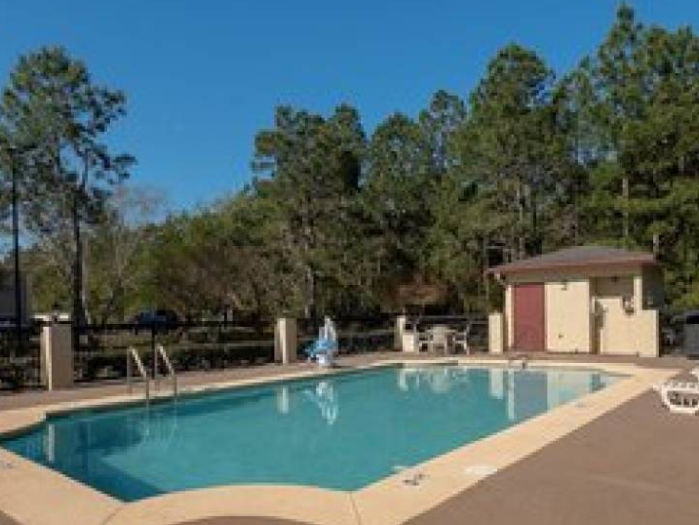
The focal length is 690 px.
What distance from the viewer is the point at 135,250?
105 feet

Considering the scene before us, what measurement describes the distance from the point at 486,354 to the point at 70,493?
14.8 metres

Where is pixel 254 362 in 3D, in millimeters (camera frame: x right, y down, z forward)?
(-2368, 2507, 17326)

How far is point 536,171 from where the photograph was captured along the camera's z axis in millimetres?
29934

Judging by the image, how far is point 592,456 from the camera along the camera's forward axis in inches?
244

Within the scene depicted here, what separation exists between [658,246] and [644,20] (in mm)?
9517

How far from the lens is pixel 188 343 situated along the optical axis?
18.3 m

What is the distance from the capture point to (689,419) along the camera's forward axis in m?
7.90

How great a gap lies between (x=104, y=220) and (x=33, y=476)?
81.1 feet

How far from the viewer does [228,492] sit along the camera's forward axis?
5.19 m

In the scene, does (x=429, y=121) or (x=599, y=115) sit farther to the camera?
(x=429, y=121)

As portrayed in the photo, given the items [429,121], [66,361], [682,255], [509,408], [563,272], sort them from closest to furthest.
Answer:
[509,408], [66,361], [563,272], [682,255], [429,121]

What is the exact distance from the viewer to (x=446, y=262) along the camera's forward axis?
97.2 ft

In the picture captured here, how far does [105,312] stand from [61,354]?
1716cm

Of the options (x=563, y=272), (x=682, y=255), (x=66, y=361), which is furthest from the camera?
(x=682, y=255)

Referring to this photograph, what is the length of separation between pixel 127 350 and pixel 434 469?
9.88 meters

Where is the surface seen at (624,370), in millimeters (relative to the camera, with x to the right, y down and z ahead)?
(5515, 2161, 13741)

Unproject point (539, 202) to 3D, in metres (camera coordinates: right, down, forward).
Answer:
(8.52, -2.68, 30.89)

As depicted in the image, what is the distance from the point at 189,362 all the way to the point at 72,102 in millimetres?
15321

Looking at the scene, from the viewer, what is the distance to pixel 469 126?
1201 inches

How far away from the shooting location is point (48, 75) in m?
26.7

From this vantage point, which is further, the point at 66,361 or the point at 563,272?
the point at 563,272

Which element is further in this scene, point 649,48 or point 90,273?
point 90,273
